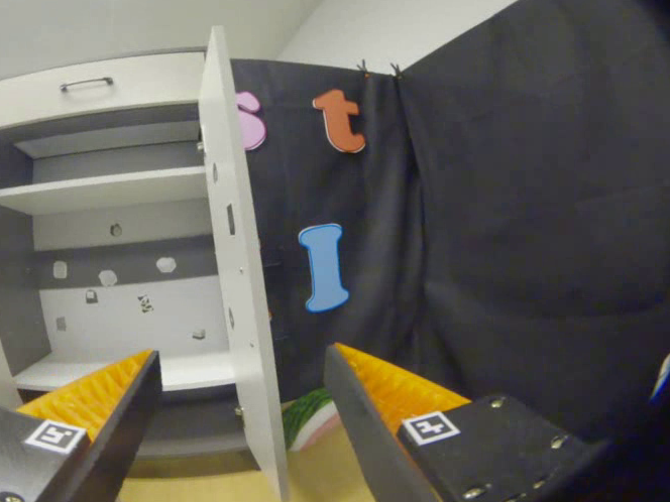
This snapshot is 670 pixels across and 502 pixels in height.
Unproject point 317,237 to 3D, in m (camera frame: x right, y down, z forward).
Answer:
(-0.055, -0.049, 1.029)

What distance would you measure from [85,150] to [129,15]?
1643 mm

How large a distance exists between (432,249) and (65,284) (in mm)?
1206

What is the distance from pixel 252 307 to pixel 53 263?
0.674 metres

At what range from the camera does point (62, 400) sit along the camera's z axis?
0.240 feet

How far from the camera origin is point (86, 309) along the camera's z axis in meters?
0.644

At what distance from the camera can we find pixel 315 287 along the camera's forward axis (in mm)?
1023

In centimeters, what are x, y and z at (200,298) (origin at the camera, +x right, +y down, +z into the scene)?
(-35.1, 15.2, 80.0)

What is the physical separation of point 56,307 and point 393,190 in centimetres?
116.1

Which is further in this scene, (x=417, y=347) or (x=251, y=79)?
(x=417, y=347)

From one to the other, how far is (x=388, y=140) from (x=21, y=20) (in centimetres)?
229.7

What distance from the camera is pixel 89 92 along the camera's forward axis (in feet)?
1.386

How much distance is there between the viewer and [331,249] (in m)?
1.051

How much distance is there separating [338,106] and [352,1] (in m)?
1.114

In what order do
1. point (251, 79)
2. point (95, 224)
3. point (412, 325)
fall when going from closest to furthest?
point (95, 224) → point (251, 79) → point (412, 325)

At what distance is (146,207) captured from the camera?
0.729m

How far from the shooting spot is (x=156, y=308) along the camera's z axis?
743 mm

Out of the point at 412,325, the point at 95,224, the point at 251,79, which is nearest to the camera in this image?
the point at 95,224

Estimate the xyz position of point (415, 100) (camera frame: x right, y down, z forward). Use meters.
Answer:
(0.374, -0.672, 1.179)

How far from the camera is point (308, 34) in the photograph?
1837mm

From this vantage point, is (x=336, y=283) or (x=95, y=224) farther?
(x=336, y=283)

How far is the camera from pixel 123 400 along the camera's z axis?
0.290ft
